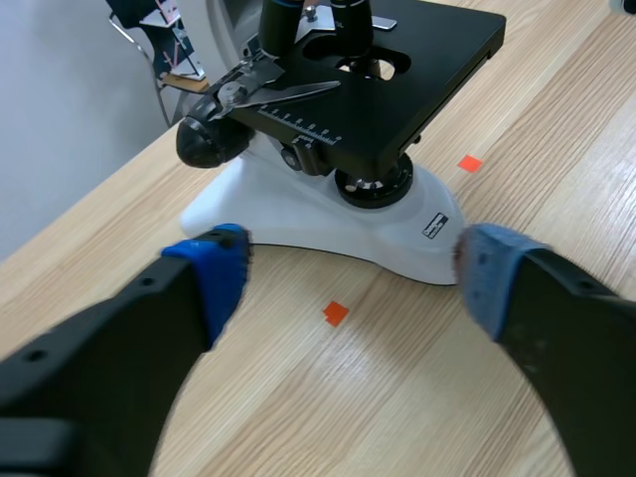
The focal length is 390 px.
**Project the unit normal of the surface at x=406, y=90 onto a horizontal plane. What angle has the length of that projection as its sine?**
Roughly 2°.

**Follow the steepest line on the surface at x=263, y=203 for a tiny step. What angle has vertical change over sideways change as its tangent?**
Roughly 28°.

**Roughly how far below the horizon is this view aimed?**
Roughly 54°.

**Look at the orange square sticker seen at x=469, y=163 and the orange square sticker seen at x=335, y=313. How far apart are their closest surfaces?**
Roughly 19.4 centimeters.

